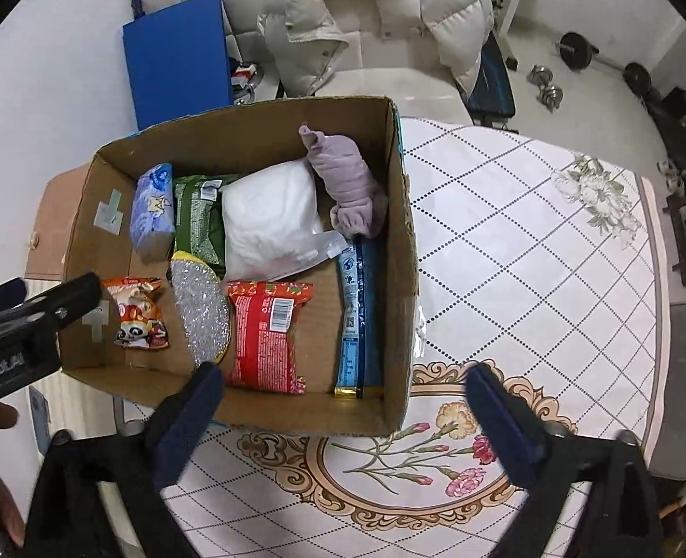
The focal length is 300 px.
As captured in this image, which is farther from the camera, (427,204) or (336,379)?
(427,204)

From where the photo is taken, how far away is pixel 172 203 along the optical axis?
27.2cm

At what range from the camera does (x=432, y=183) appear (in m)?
0.308

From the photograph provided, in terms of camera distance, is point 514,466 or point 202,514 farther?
point 202,514

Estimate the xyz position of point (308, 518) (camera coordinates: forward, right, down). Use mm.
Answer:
(259, -40, 275)

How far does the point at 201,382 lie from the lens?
95 mm

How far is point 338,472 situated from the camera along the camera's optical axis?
0.267m

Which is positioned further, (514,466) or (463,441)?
(463,441)

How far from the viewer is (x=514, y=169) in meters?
0.306

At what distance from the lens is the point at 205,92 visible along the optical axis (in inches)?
23.42

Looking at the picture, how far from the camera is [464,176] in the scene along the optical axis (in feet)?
1.008

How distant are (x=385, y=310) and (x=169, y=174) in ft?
0.895

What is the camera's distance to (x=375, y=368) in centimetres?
25.7

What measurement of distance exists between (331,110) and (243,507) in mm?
433

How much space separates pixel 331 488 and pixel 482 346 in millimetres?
223

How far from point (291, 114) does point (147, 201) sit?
0.572 ft

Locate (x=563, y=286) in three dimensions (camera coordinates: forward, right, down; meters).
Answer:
(0.281, 0.261, 0.008)

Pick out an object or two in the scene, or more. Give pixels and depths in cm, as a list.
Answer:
- table (514, 242): 29.3 cm
- blue tissue pack (152, 206): 25.7 cm
- rolled lilac cloth (350, 179): 24.5 cm
- cardboard box (401, 262): 21.0 cm
- white soft pack (268, 218): 24.5 cm
